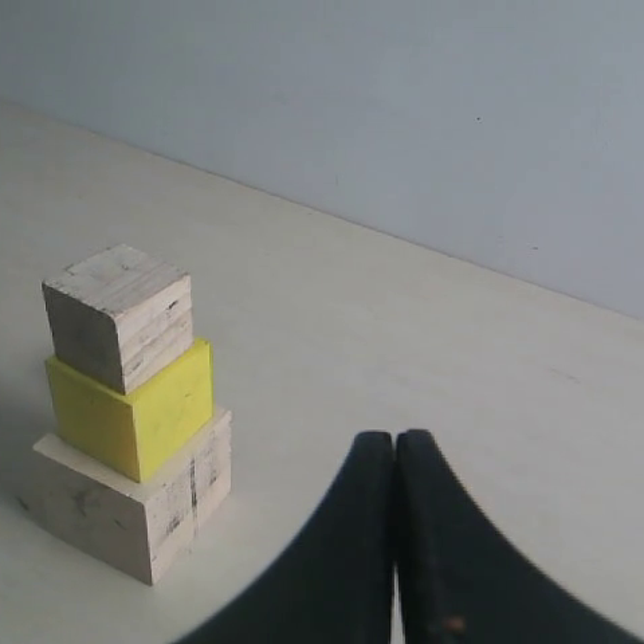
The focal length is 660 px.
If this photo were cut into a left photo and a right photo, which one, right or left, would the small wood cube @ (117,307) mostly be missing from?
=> right
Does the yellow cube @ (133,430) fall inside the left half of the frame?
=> yes
